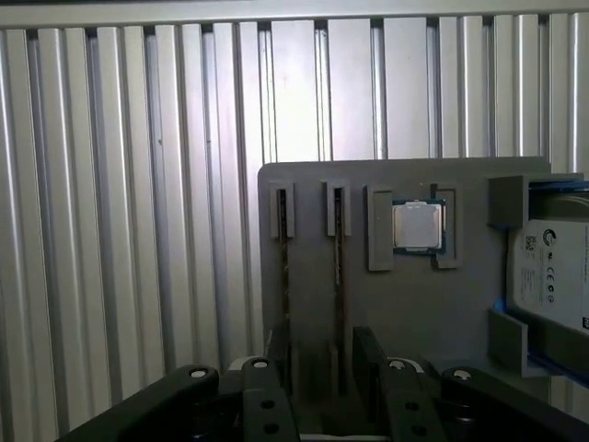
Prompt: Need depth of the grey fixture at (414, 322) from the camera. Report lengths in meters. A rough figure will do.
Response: 0.26 m

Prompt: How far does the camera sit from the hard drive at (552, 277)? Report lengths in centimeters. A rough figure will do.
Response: 21 cm

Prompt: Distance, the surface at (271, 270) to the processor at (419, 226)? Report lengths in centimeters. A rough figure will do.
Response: 11 cm

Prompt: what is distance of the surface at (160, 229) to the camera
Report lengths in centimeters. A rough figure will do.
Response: 26 cm

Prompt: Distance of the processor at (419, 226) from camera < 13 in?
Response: yes

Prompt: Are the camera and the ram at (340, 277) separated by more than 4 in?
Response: yes

